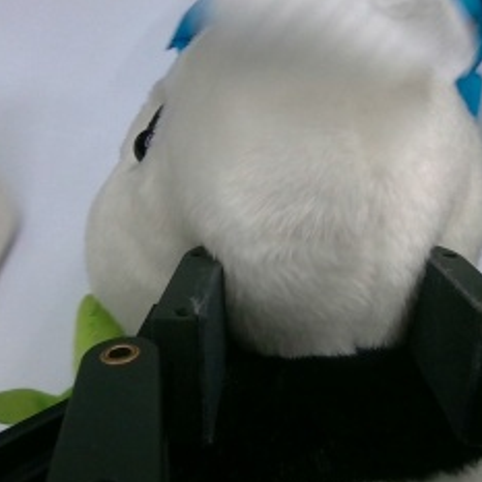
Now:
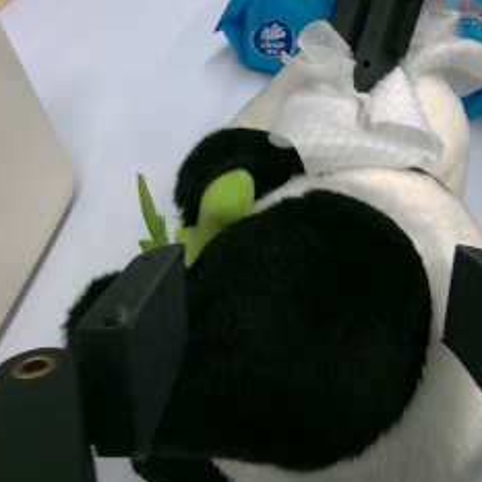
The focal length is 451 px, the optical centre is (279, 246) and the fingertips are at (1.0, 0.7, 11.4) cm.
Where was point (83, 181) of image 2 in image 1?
[25, 216]
